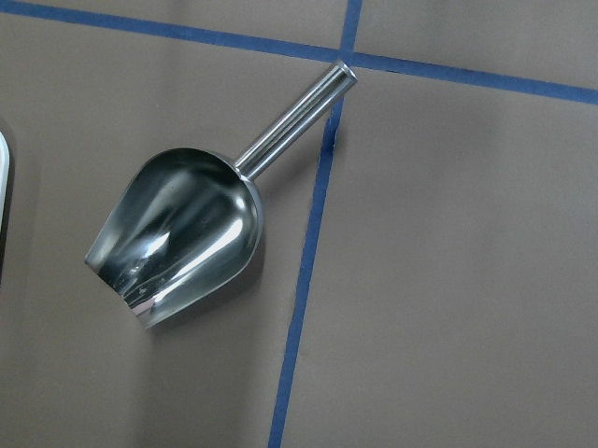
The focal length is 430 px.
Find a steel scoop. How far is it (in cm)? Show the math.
Pixel: (181, 232)
Endpoints: (114, 291), (350, 70)
Apparent span = sqrt((350 - 114)^2 + (291 - 70)^2) = 323 px
Real span: about 21.6 cm
Distance from the camera = focal length * real span / apparent span = 430 * 21.6 / 323 = 28.8 cm
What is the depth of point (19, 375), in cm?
32.9
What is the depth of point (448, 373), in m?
0.31
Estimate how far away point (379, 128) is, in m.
0.30
